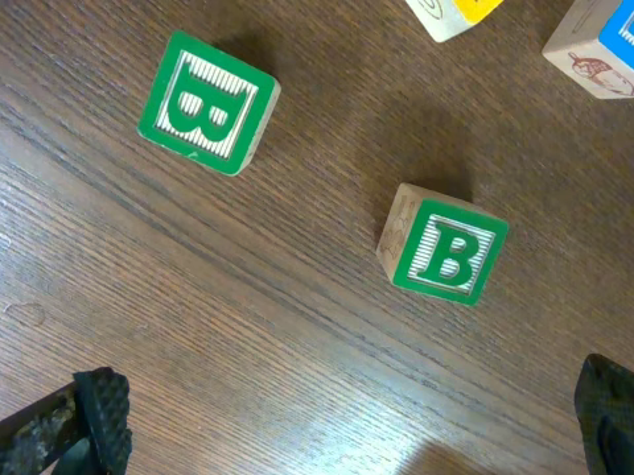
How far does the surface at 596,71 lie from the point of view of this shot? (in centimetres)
13.2 cm
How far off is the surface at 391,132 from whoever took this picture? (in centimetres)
15.2 cm
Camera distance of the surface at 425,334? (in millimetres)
174 mm
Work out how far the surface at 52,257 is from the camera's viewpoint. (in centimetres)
16.2 cm
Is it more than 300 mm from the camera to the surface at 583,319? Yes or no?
No
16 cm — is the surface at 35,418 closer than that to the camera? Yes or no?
Yes
